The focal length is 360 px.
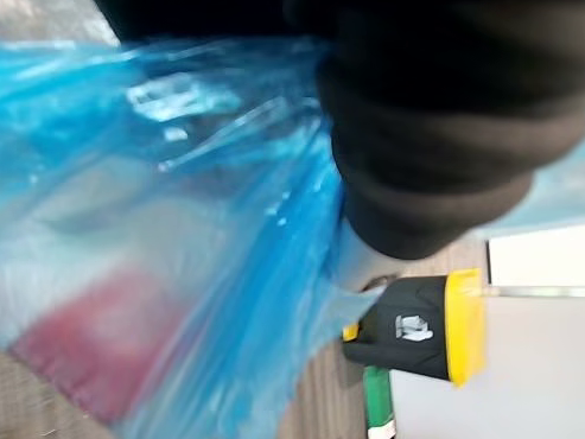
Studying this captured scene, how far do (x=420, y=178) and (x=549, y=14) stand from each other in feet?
0.082

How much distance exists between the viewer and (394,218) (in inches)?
2.65

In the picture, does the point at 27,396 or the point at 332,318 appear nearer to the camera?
the point at 332,318

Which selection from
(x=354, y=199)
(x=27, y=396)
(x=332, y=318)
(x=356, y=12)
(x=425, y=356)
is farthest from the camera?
(x=425, y=356)

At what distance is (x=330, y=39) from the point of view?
6.3cm

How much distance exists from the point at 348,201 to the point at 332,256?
2.2 cm

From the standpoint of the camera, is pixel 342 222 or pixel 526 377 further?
pixel 526 377

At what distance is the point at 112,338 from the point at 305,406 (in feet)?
3.729

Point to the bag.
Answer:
(141, 252)

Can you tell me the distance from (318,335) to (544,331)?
1.387m

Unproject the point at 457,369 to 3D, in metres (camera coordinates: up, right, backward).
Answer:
(-0.437, 0.482, -1.015)

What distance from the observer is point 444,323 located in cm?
101.4

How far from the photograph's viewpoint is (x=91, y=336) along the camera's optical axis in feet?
0.384

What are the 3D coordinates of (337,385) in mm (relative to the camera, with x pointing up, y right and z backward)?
(-605, 167, -1268)

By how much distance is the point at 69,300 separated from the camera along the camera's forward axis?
4.72 inches

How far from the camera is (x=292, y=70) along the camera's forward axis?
9.7cm

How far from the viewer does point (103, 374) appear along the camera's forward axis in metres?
0.115

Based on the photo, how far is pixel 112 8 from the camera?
0.342 feet

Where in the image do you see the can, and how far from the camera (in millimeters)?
(425,329), 1057 millimeters
